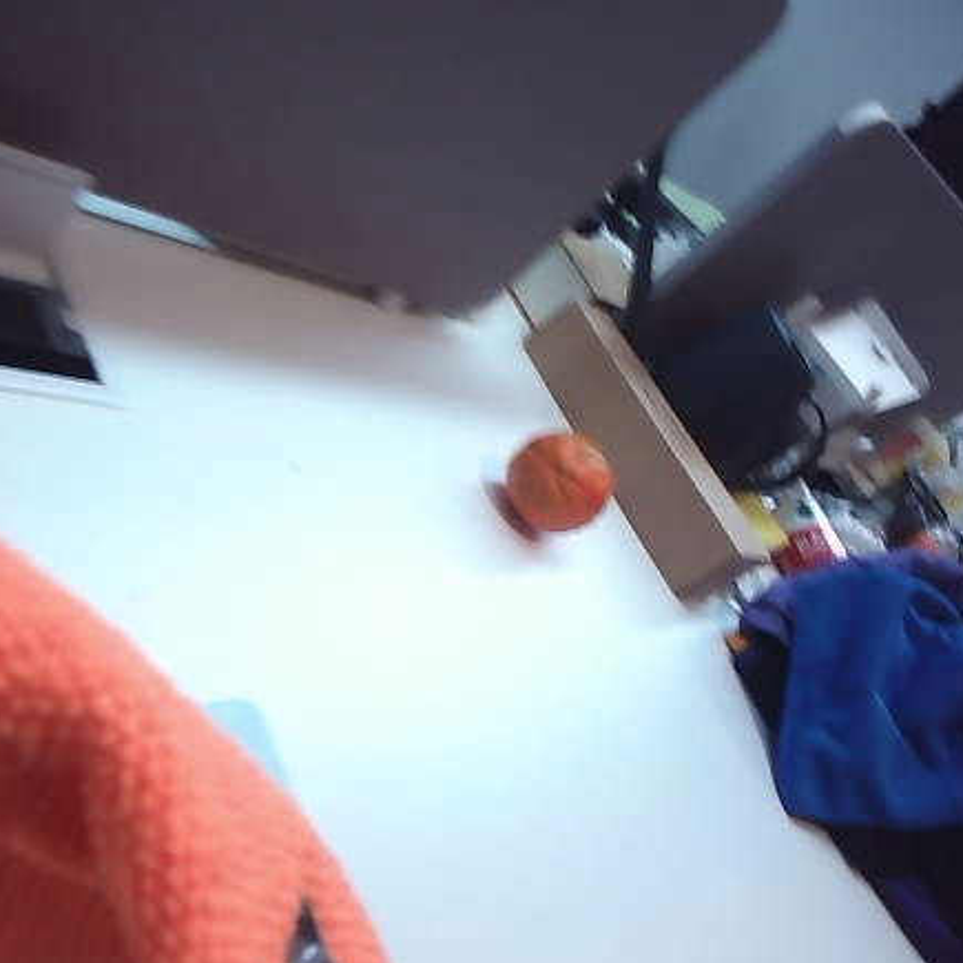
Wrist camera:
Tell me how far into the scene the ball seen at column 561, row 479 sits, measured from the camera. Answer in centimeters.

71.2

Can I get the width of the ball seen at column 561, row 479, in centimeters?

7.6

